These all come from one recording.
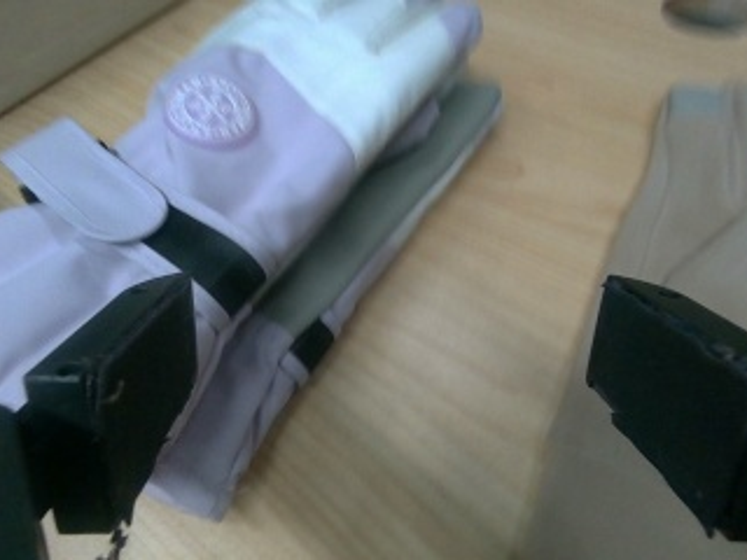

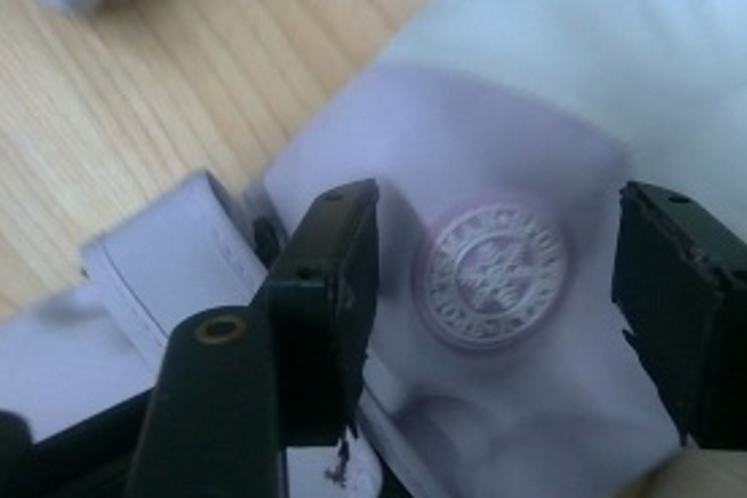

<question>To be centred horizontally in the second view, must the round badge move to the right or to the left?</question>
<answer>Left.</answer>
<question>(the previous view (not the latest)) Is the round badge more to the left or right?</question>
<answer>Left.</answer>
